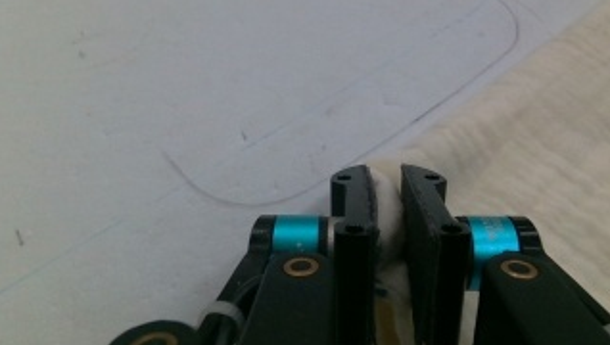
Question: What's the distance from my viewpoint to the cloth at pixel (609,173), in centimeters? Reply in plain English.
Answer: The cloth at pixel (609,173) has a depth from the camera of 11.9 cm.

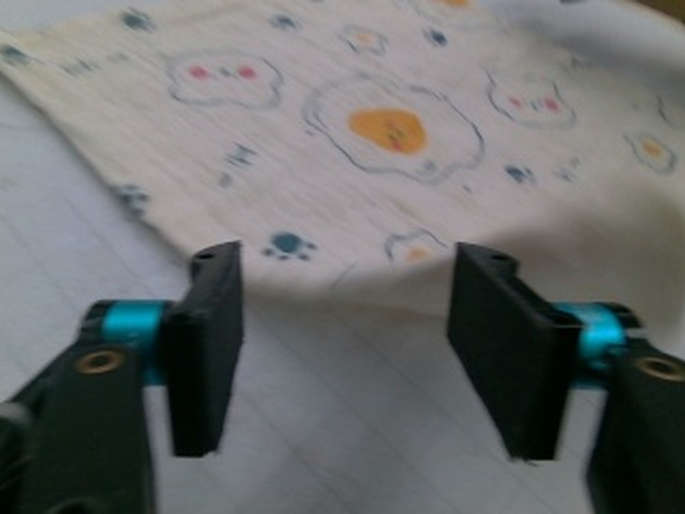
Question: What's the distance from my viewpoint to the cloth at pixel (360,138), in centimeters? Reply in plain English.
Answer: The cloth at pixel (360,138) has a depth from the camera of 21.4 cm.

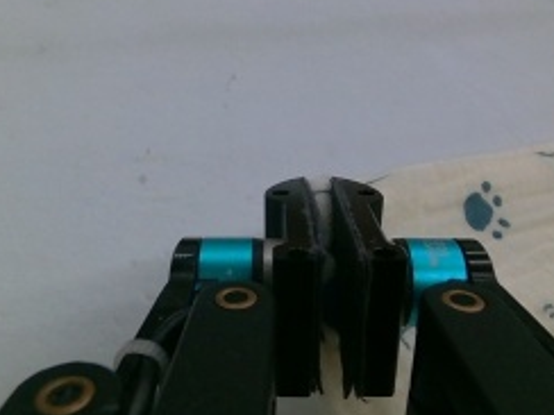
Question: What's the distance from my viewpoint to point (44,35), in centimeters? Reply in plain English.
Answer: Point (44,35) has a depth from the camera of 18.6 cm.

